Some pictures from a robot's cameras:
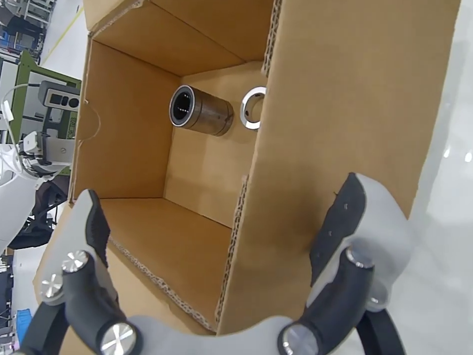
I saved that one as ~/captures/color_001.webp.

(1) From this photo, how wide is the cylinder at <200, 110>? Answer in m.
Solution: 0.048 m.
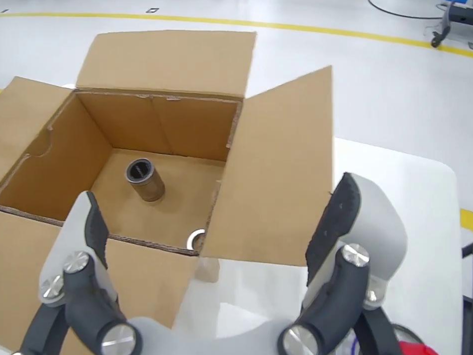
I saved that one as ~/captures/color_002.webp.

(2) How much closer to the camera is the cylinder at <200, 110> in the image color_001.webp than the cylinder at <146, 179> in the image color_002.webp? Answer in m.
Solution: 0.117 m.
